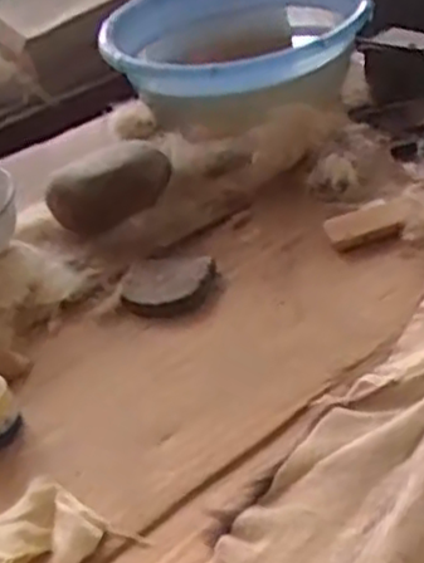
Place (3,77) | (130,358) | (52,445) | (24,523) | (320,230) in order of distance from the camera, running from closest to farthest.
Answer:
(24,523) → (52,445) → (130,358) → (320,230) → (3,77)

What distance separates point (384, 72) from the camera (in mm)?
1079

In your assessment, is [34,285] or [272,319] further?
[34,285]

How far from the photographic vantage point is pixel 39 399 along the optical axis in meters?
0.759

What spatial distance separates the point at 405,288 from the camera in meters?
0.765

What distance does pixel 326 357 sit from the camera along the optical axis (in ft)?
2.331

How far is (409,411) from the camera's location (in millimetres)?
625

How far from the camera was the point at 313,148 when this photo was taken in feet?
3.148

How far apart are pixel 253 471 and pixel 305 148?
17.66 inches

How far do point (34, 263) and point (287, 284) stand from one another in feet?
0.876

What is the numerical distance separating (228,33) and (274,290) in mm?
577

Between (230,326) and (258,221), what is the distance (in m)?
0.169

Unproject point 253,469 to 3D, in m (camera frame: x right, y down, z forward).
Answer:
(0.031, 0.140, 0.625)

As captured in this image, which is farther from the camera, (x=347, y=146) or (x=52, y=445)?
(x=347, y=146)

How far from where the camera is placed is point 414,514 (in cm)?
51.4

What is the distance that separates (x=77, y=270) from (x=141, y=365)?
0.557 ft

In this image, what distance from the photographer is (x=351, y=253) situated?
0.833 m

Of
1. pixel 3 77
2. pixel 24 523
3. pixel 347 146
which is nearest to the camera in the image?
pixel 24 523

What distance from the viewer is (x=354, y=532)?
540mm

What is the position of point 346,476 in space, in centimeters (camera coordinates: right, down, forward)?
(9.5, 13.8, 58.4)

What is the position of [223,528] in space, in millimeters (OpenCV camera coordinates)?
(8, 170, 574)

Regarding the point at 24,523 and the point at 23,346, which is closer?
the point at 24,523

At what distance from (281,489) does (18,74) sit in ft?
3.157
